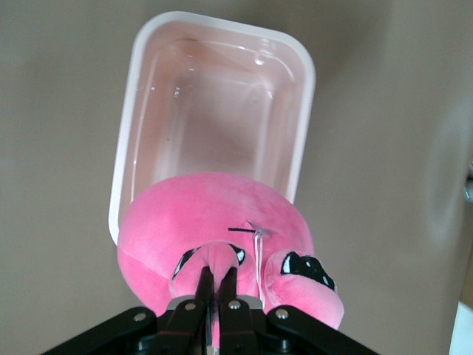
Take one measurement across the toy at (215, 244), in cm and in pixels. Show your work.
Physical span ~ 14.8 cm
Edges: (118, 237), (313, 253)
Apparent span = sqrt((313 - 118)**2 + (253 - 237)**2) = 196 px
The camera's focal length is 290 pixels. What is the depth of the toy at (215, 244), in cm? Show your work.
Distance from the camera = focal length * physical span / apparent span = 290 * 14.8 / 196 = 21.9 cm
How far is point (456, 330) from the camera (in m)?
0.57
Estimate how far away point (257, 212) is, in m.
0.21
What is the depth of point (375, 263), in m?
0.55
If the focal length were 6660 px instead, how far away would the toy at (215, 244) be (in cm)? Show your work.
Distance from the camera = focal length * physical span / apparent span = 6660 * 14.8 / 196 = 502.9 cm
